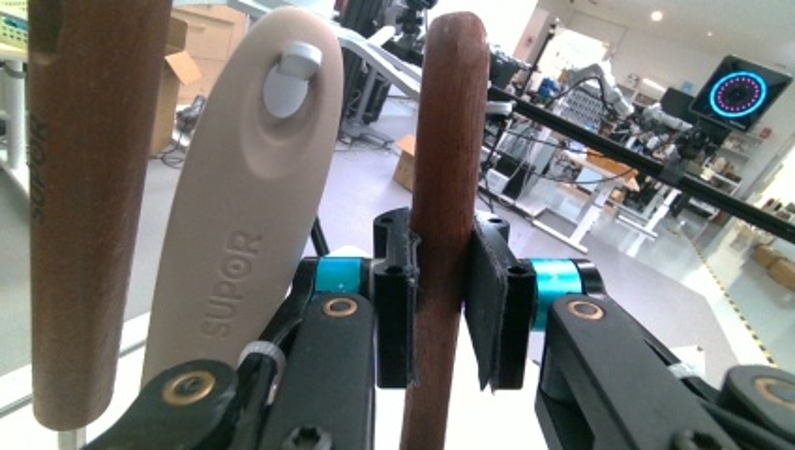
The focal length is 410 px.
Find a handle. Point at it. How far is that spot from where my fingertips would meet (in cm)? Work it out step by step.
Where the fingertips would meet: at (432, 251), depth: about 11.4 cm
Handle: at (456, 51), depth: about 8.7 cm
Ahead = object depth - fingertip depth = 8.7 - 11.4 = -2.7 cm
Right of the fingertips: about 0.3 cm
Down from the fingertips: about -4.4 cm
Total distance = sqrt(ahead^2 + right^2 + down^2) = sqrt((-2.7)^2 + 0.3^2 + (-4.4)^2) = 5.2 cm
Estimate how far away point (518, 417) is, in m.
0.602
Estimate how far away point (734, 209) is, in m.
0.983
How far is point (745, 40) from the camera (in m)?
4.613
